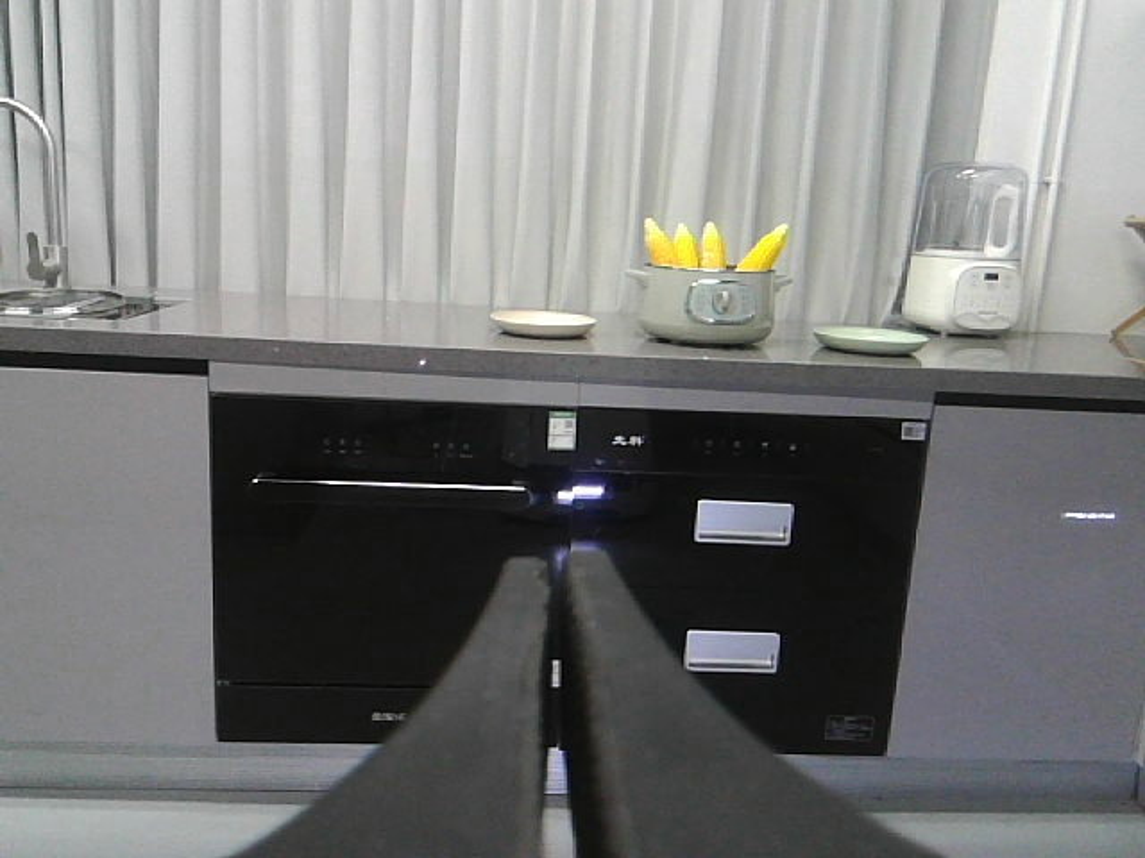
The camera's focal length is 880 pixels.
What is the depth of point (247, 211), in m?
1.971
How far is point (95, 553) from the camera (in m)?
1.430
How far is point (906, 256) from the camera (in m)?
2.016
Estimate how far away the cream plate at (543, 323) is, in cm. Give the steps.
Physical size ≈ 18.7 cm
Endpoints: (494, 323), (594, 323)
Apparent size = 594 - 494 = 100 px
Distance = focal length × physical size / apparent size = 880 × 18.7 / 100 = 164.6 cm
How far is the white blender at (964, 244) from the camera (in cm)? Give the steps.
Physical size ≈ 35.7 cm
Endpoints: (960, 333), (968, 165)
Apparent size = √((968 - 960)² + (333 - 165)²) = 168 px
Distance = focal length × physical size / apparent size = 880 × 35.7 / 168 = 187.0 cm
